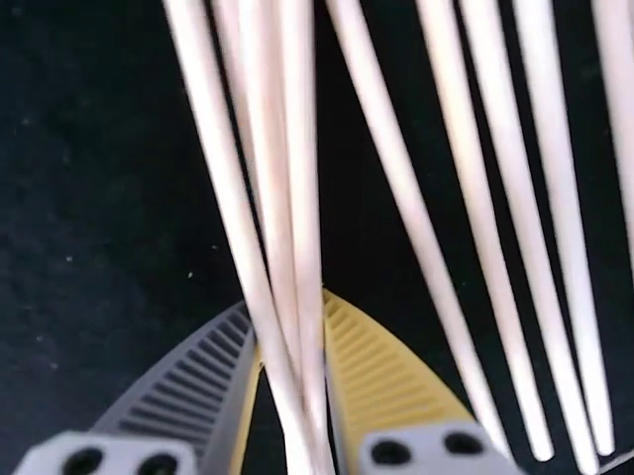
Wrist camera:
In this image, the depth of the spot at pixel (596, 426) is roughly 0.160 m.
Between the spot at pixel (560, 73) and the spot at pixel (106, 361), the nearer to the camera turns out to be the spot at pixel (560, 73).
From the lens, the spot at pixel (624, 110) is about 0.107 m away.
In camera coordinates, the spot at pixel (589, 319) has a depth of 0.137 m.
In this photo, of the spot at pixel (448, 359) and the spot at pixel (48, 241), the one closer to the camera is the spot at pixel (48, 241).
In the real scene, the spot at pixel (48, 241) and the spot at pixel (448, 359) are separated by 0.124 m, point to point.
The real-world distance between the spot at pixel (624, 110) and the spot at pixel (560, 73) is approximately 0.019 m.
